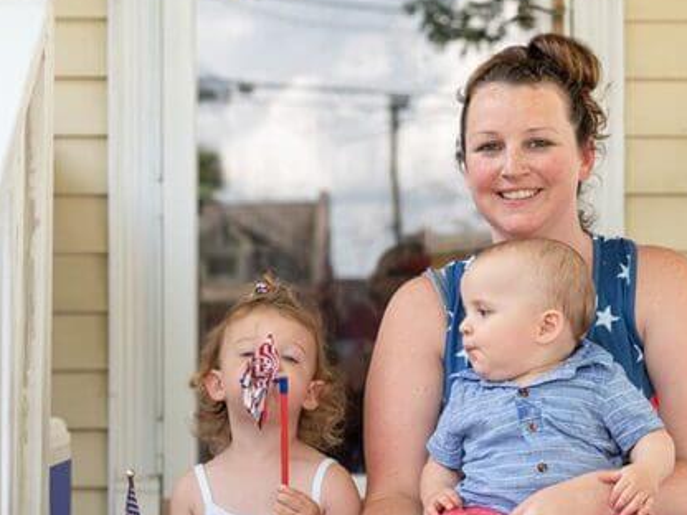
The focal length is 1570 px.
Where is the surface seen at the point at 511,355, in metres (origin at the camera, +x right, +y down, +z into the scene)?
(0.22, 0.13, 2.04)

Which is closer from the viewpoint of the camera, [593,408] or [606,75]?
[593,408]

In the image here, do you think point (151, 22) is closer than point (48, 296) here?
No

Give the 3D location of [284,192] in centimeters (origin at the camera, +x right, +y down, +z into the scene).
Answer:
(-18, -20, 483)

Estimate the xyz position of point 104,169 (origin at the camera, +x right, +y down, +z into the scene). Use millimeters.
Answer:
(-595, -220, 3987)

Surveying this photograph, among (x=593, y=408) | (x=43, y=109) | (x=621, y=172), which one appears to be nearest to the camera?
(x=593, y=408)

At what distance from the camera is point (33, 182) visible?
2.42m

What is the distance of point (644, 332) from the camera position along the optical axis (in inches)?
88.2

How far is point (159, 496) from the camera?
3.95 metres

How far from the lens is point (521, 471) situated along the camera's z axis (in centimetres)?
199

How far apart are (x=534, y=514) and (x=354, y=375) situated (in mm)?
2701

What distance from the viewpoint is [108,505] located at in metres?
3.93

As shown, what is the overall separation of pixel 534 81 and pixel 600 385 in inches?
19.0

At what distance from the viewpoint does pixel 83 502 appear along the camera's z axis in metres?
3.95

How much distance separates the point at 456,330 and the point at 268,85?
270 cm

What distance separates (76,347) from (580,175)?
1943mm

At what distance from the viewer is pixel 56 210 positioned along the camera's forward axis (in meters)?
4.00

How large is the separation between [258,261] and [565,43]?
2467mm

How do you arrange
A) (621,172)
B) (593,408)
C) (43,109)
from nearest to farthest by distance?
(593,408)
(43,109)
(621,172)

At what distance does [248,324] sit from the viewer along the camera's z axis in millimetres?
2318

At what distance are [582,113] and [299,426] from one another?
25.1 inches

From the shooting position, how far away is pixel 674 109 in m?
4.00

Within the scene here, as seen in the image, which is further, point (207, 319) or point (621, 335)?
point (207, 319)
